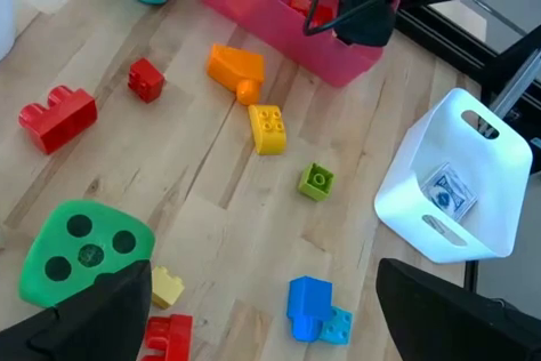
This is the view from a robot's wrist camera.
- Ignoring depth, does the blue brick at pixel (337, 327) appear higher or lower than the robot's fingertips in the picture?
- lower
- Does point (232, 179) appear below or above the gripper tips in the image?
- above
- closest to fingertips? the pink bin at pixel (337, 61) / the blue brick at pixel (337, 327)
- the blue brick
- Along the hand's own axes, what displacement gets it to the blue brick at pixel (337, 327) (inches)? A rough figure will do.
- 4 inches to the right, then 7 inches down, then 8 inches forward
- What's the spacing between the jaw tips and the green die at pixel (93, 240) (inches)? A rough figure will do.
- 7 inches
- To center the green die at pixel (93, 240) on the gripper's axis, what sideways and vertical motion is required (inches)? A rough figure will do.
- 4 inches to the left, then 2 inches down
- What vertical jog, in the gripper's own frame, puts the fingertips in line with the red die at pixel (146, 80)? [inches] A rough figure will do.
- 2 inches up
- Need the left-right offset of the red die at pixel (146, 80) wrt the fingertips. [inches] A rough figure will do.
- 4 inches to the left
